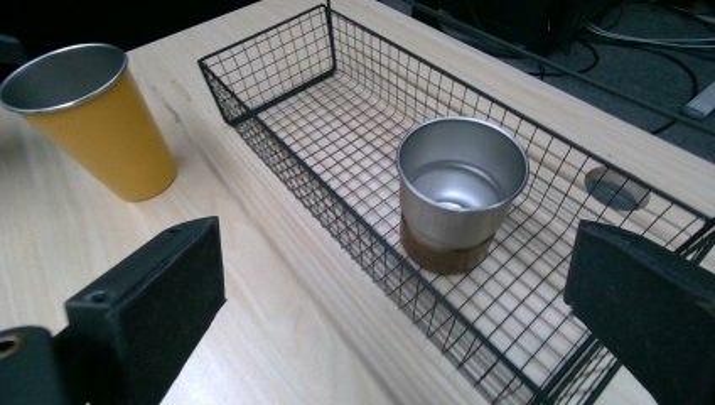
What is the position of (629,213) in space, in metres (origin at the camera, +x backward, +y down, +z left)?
(-0.283, 0.009, -0.212)

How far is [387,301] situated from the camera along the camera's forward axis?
260 millimetres

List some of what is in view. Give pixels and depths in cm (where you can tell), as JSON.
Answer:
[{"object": "yellow metal cup", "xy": [90, 118], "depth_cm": 25.1}, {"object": "wire basket", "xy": [295, 58]}, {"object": "short steel cup", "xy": [459, 193], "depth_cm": 26.6}]

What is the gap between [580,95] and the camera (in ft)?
4.62

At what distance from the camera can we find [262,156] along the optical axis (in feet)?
1.17

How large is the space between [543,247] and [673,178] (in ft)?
0.47

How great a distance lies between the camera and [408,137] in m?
0.24

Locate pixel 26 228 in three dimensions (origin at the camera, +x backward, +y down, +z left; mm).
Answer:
(-324, 23, 294)

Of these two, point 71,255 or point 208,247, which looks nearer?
point 208,247

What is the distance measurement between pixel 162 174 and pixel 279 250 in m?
0.14

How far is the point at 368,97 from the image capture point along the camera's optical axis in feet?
1.33

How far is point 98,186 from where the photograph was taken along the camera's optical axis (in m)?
0.35

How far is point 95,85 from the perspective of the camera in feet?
0.99

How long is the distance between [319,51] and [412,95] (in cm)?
14.8

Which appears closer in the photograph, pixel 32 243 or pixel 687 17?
pixel 32 243

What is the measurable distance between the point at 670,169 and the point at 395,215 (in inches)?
9.60

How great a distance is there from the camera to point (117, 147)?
27.9 centimetres

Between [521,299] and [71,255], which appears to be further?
[71,255]
